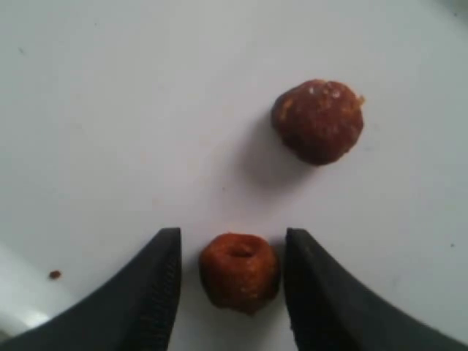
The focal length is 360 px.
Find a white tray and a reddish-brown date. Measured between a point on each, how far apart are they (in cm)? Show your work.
White tray: at (110, 110), depth ≈ 12.6 cm
Reddish-brown date: at (240, 273), depth ≈ 10.8 cm
Offset in the image plane ≈ 6.8 cm
Depth offset = 12.6 - 10.8 = 1.8 cm
Straight-line distance = sqrt(offset in the image plane^2 + depth offset^2) = sqrt(6.8^2 + 1.8^2) = 7.0 cm
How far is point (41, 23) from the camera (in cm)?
12.4
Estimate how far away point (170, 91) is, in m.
0.126
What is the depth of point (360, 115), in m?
0.110
